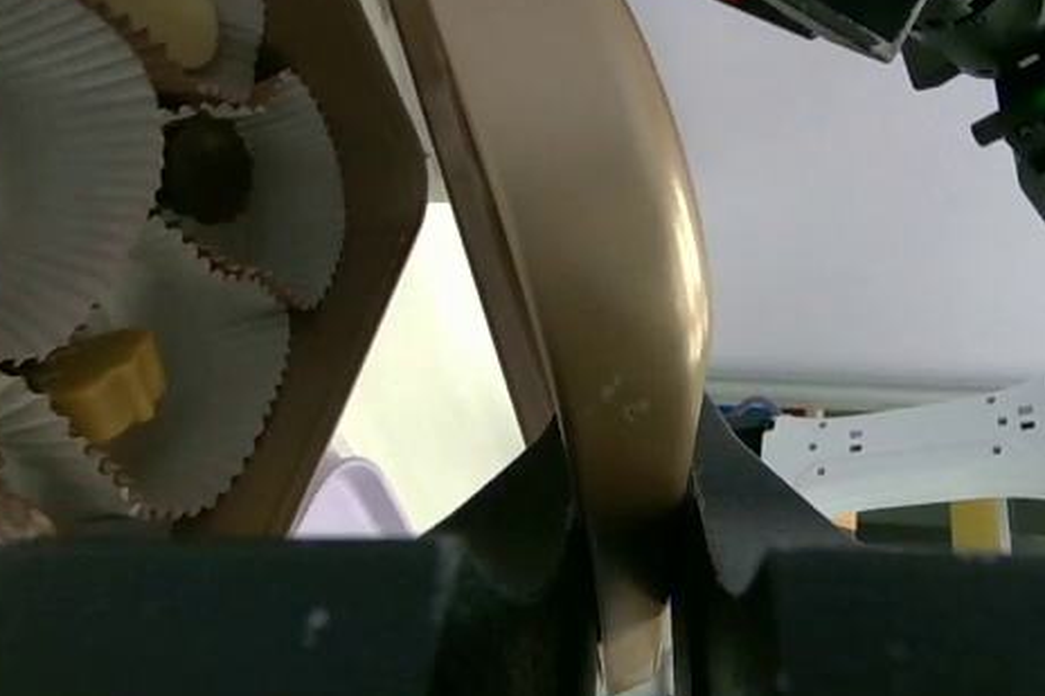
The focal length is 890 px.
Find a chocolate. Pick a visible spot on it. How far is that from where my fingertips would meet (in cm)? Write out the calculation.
Where the fingertips would meet: at (633, 372), depth ~ 14.9 cm
Chocolate: at (208, 170), depth ~ 23.8 cm
Ahead = object depth - fingertip depth = 23.8 - 14.9 = 8.9 cm
Right of the fingertips ~ -11.7 cm
Down from the fingertips ~ -4.4 cm
Straight-line distance = sqrt(ahead**2 + right**2 + down**2) = sqrt(8.9**2 + (-11.7)**2 + (-4.4)**2) = 15.3 cm
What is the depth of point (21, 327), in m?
0.179
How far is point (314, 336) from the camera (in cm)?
25.2
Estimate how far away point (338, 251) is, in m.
0.270
